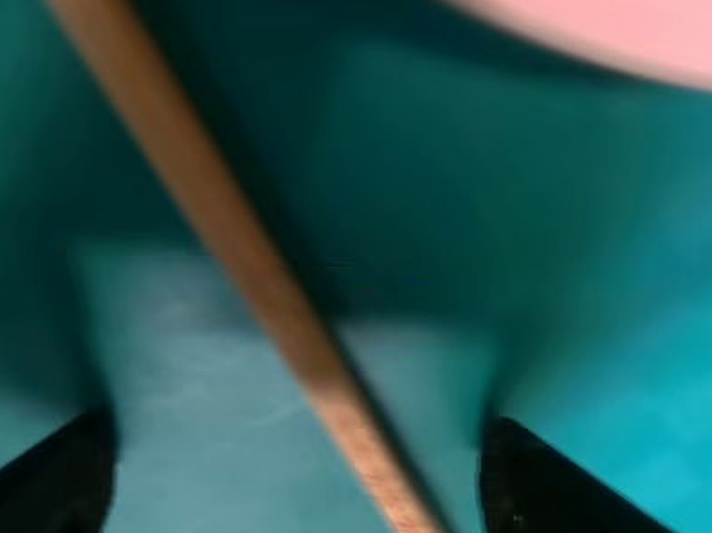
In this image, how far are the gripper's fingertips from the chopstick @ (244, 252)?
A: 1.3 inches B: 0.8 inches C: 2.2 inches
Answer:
A
